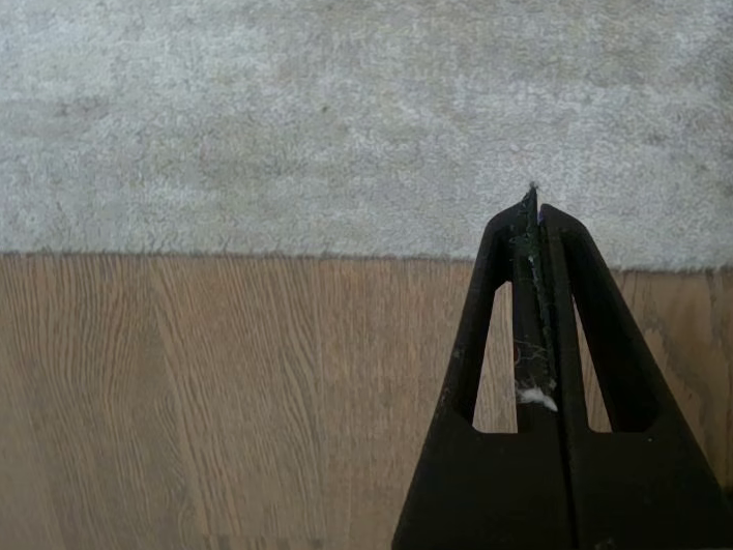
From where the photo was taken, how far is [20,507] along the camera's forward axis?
2.362ft

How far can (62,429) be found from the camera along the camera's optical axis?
66.3 cm

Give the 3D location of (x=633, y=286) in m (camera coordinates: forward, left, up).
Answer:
(0.498, -0.210, -0.010)

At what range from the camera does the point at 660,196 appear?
1.471 feet

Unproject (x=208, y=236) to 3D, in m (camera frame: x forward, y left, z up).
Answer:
(0.536, 0.118, 0.029)

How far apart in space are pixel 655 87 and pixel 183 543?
600 mm

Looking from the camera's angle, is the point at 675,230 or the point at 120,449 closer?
the point at 675,230

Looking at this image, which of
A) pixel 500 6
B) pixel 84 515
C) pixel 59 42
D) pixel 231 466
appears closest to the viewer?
pixel 500 6

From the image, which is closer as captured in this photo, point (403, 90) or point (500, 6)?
point (500, 6)

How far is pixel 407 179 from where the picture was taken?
1.603ft

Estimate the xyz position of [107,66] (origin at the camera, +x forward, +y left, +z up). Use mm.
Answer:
(499, 179, 146)

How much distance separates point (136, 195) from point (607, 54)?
0.360 meters

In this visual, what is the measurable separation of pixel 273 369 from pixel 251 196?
0.503ft

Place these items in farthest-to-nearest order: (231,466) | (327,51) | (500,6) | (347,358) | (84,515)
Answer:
(84,515) > (231,466) > (347,358) > (327,51) > (500,6)

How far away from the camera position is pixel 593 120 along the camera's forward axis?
1.459 feet

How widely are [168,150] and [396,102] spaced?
0.172m

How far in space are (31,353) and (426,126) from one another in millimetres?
405

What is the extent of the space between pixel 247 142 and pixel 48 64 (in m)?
0.148

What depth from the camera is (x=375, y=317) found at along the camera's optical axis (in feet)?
1.789

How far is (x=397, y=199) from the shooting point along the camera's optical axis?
0.496 metres

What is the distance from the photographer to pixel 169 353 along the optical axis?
0.597m

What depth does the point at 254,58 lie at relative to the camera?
1.565ft

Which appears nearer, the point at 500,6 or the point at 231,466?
the point at 500,6
